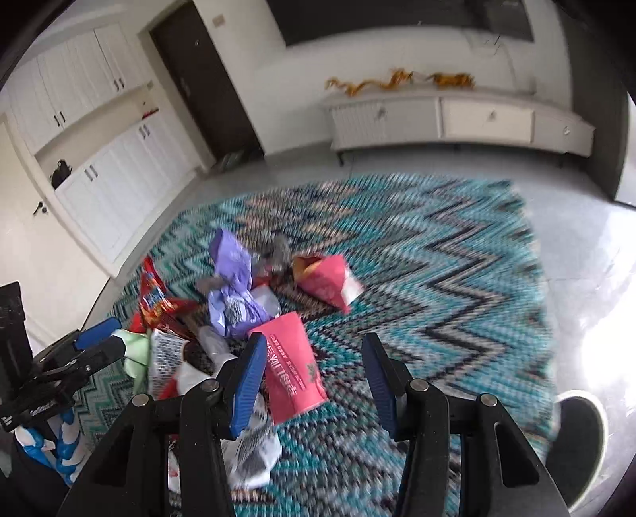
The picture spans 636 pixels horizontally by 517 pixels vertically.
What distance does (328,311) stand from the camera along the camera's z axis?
7.59 inches

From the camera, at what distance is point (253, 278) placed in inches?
8.39

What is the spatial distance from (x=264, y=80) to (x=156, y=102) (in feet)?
4.79

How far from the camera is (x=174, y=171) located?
203.9 cm

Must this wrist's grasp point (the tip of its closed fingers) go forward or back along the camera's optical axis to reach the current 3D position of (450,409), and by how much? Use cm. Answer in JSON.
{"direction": "back", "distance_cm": 6.6}

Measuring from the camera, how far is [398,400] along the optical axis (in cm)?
6.7

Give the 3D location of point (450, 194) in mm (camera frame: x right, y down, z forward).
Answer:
(151, -91, 229)

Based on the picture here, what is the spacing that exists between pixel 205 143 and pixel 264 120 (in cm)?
122.5

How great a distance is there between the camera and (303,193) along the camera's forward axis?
314 mm

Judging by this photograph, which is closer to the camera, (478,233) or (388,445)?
(388,445)

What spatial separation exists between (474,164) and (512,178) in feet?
0.78

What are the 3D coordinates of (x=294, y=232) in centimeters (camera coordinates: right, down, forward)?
(-2.2, -5.0, 26.9)

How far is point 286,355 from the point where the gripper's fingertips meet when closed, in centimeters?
3.0

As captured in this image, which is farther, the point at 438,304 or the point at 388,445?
the point at 438,304

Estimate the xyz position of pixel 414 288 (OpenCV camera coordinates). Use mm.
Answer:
(78, 9, 179)

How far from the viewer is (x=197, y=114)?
1.93 m

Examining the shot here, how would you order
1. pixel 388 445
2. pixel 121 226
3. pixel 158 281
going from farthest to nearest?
pixel 121 226
pixel 158 281
pixel 388 445

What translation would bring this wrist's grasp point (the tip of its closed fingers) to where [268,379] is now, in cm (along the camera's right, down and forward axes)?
(-3.0, 2.8, 1.2)

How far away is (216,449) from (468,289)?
0.18 metres

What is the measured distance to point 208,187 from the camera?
1.91 m

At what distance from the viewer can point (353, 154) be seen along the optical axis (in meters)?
1.43

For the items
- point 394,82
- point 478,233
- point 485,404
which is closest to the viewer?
point 485,404

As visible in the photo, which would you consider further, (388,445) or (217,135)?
(217,135)

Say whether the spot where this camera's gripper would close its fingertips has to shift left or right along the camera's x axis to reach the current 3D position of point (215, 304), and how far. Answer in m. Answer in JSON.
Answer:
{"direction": "left", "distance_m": 0.077}

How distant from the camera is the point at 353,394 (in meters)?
0.14

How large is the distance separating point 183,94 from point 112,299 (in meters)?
2.10

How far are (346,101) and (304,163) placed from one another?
58.4 cm
